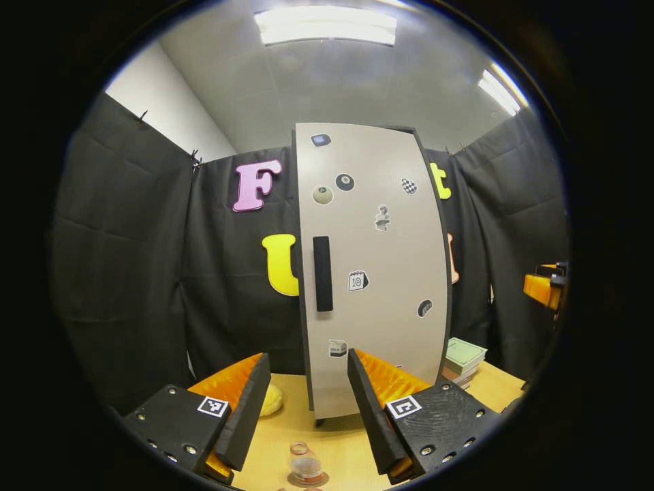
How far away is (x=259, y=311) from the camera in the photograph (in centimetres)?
91.1

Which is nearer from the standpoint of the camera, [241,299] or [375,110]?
[241,299]

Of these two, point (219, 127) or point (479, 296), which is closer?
point (479, 296)

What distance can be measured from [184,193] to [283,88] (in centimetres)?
172.4

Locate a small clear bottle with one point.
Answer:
[304,464]

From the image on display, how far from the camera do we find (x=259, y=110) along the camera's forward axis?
2.05 meters

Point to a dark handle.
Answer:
[321, 273]

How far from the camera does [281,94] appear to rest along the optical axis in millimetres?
1808

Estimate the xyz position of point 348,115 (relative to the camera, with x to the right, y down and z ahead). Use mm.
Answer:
(299, -1787, 2187)

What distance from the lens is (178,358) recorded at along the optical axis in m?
0.79

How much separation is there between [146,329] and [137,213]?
2.185 ft

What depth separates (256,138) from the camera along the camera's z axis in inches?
102.54

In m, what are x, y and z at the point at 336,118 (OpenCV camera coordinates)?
(0.151, -1.777, 2.247)

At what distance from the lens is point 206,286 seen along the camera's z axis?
952mm

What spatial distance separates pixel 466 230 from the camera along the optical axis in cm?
113.0

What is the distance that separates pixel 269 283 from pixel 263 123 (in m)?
2.47

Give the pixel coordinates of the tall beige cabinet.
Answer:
(379, 273)

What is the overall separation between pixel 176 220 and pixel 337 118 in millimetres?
2270

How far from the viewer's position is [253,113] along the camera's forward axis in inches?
82.12

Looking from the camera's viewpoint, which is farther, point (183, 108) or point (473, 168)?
point (183, 108)

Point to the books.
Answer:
(463, 358)
